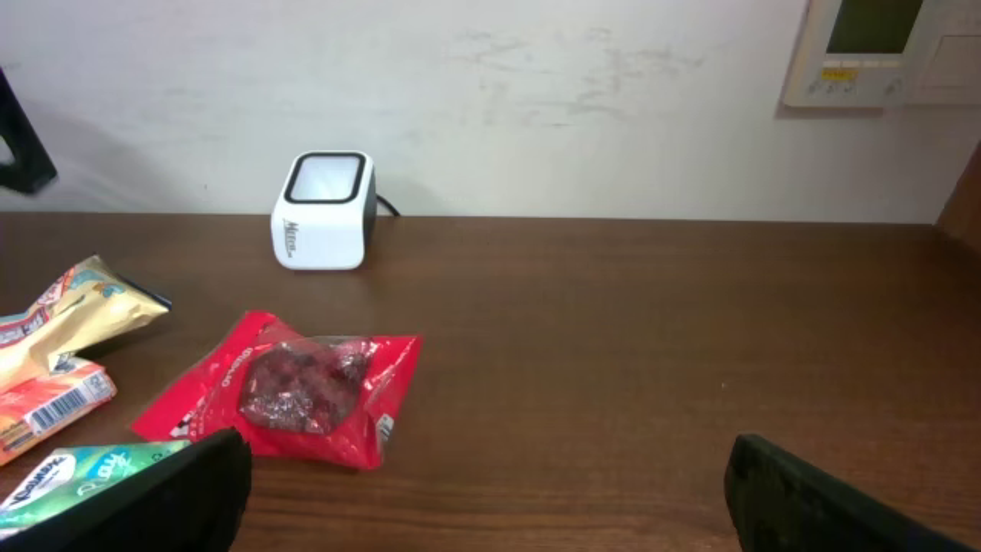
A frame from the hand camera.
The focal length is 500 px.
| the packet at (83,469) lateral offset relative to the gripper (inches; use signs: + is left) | +8.3 |
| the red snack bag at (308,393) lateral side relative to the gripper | left |
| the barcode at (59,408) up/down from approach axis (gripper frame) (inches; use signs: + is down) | +5.2 |
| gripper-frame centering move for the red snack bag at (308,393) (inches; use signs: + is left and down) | +4.1, +4.4 |
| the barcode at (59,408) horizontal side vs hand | left |
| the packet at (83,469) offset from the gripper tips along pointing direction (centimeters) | 11.8 |
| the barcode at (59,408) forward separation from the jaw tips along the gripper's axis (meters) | 0.171 |
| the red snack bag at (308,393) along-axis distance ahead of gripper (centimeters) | 16.1 |
